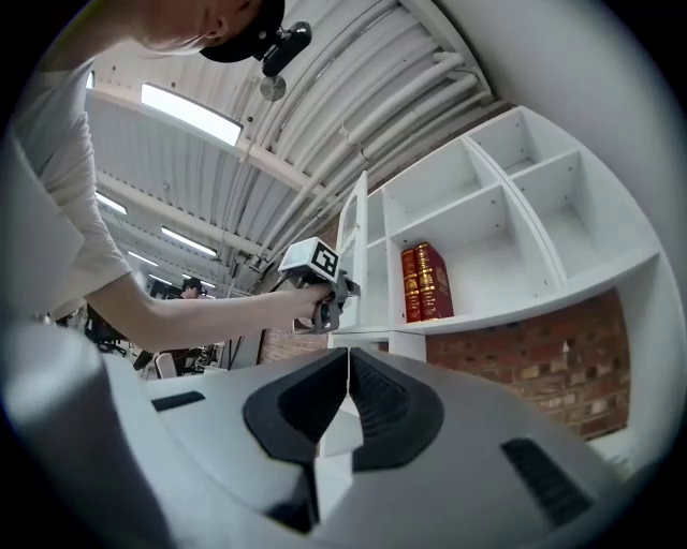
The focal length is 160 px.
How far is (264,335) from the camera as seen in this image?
2246 millimetres

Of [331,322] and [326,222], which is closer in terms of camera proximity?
[331,322]

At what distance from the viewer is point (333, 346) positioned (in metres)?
0.587

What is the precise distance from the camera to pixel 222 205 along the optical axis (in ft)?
6.978

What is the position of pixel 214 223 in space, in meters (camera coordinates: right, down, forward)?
(-2.526, -0.883, 2.525)

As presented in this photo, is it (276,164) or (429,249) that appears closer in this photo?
(429,249)

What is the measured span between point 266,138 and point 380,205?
149.5 centimetres

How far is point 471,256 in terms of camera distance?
524 mm

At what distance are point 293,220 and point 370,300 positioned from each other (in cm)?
163.5

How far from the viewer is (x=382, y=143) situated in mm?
992

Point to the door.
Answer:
(357, 253)

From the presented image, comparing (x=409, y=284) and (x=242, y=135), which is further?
(x=242, y=135)

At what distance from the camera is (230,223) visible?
2535 mm

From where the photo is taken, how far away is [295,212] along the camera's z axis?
1.824 meters

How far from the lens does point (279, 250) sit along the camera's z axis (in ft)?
8.024

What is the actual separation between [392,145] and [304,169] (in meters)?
1.051

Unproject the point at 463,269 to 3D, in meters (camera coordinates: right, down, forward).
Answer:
(0.438, -0.001, 0.537)

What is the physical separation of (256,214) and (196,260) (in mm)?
2863
